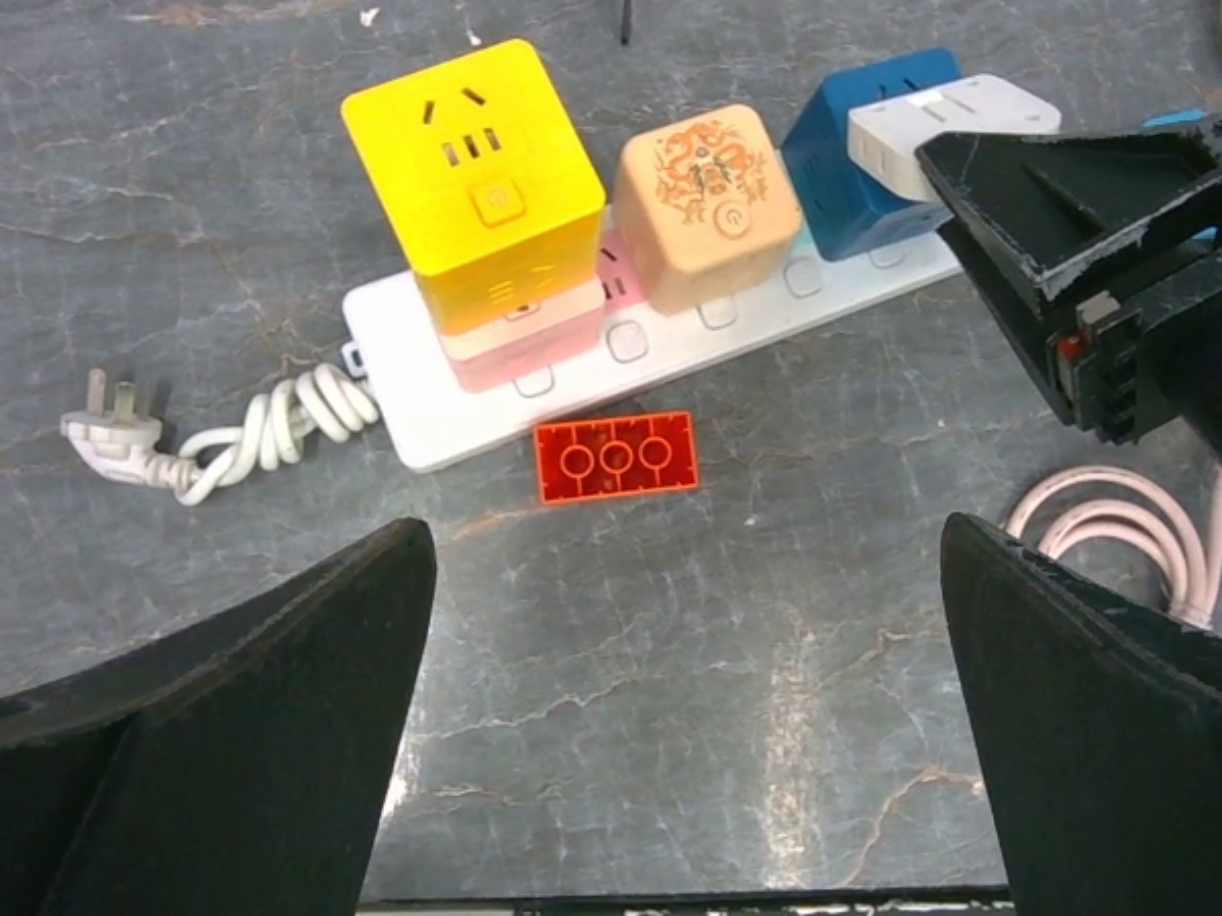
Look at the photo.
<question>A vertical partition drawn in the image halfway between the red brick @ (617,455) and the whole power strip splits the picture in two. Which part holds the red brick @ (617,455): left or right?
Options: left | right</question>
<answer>right</answer>
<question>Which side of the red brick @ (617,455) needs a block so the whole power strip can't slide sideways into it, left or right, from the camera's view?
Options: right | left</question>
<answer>left</answer>
